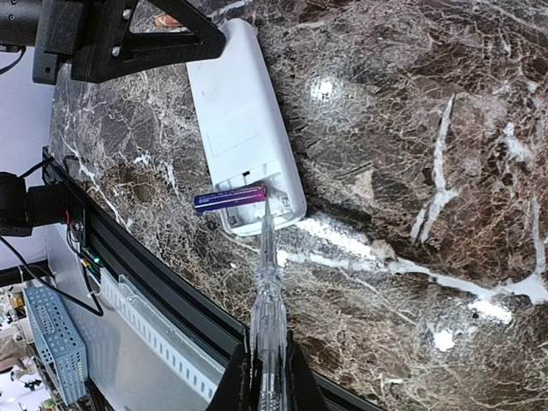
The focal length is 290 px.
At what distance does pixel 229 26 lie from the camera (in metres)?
0.157

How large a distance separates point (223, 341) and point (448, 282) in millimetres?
175

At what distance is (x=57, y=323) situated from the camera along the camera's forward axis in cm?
48.6

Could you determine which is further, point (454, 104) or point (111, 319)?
point (111, 319)

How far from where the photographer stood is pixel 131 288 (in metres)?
0.296

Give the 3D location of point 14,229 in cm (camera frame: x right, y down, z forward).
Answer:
(-34.3, 3.1, 29.8)

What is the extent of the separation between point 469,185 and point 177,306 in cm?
24.5

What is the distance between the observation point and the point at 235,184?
0.558 feet

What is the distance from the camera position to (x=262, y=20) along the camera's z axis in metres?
0.162

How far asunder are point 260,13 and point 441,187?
15.0 centimetres

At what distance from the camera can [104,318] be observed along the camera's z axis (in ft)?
1.230

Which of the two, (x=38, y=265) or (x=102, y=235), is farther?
(x=38, y=265)

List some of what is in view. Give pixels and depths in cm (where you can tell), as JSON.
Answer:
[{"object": "remote", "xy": [245, 128], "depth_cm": 15.9}, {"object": "purple battery", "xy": [229, 199], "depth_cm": 16.6}, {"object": "clear-handled screwdriver", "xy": [266, 290]}]

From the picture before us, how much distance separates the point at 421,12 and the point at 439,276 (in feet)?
0.434

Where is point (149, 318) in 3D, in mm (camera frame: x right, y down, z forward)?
(-124, 119, 280)

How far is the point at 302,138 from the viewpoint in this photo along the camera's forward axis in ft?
0.522

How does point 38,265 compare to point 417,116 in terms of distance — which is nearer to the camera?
point 417,116

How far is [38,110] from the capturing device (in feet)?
1.461
